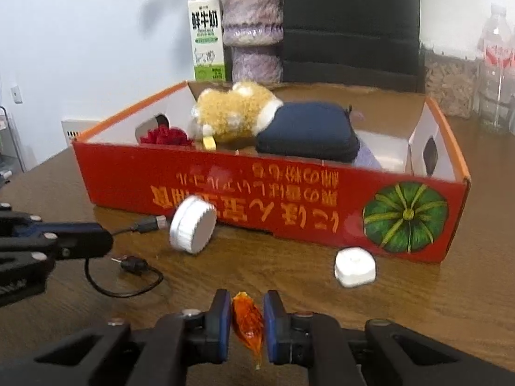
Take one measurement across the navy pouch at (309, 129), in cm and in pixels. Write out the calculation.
Physical size ≈ 6.3 cm
Opposite edges: (269, 125), (356, 135)
Size in the image = √((356 − 269)² + (135 − 125)²) = 88 px
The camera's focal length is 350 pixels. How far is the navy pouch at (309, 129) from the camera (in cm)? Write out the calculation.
Distance = focal length × physical size / size in the image = 350 × 6.3 / 88 = 25.1 cm
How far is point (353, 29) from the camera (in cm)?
53.4
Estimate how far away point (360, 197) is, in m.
0.22
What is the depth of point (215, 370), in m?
0.18
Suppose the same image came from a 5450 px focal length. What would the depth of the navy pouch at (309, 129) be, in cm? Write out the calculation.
Distance = focal length × physical size / size in the image = 5450 × 6.3 / 88 = 390.2 cm
